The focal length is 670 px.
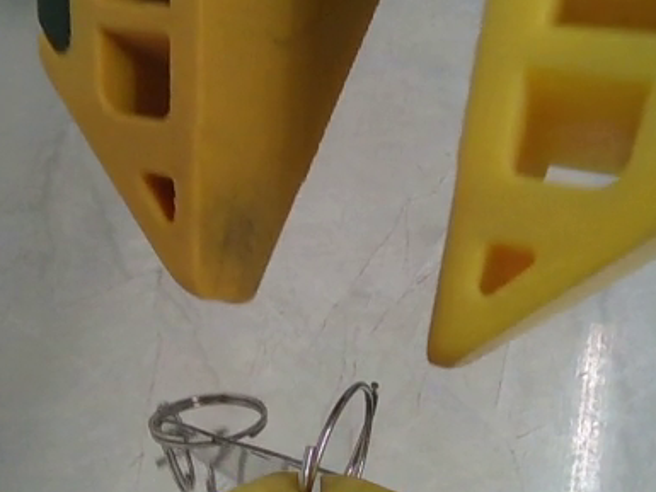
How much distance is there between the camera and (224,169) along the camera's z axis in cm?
8.1

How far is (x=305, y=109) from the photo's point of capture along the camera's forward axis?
9.8 centimetres

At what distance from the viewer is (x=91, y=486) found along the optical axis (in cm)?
30.6

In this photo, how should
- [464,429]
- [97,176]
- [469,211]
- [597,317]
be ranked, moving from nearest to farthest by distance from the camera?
[469,211] < [464,429] < [597,317] < [97,176]

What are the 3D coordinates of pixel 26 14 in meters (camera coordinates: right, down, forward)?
(-0.196, -0.151, 0.431)

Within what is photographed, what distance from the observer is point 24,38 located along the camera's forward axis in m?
0.422

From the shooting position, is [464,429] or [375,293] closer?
[464,429]

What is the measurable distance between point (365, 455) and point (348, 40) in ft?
0.816

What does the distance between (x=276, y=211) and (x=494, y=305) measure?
0.126 ft

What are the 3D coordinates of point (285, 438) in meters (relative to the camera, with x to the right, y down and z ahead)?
(-0.021, 0.093, 0.321)

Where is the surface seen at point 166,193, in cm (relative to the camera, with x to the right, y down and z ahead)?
(-2.0, -0.7, 8.3)

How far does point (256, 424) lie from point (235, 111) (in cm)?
26.4

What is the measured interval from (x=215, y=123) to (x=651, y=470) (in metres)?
0.322

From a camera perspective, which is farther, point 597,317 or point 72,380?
point 597,317

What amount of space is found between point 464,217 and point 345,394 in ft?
0.897

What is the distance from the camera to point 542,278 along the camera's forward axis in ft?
0.213

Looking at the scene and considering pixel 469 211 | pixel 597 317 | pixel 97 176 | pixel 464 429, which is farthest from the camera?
pixel 97 176

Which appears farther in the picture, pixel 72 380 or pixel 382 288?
pixel 382 288

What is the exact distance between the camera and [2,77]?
0.408m

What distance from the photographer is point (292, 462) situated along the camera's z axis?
0.314m

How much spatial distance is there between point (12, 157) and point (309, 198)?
0.174 m

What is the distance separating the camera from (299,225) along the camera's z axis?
37.2cm

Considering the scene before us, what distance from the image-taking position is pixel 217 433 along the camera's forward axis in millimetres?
320
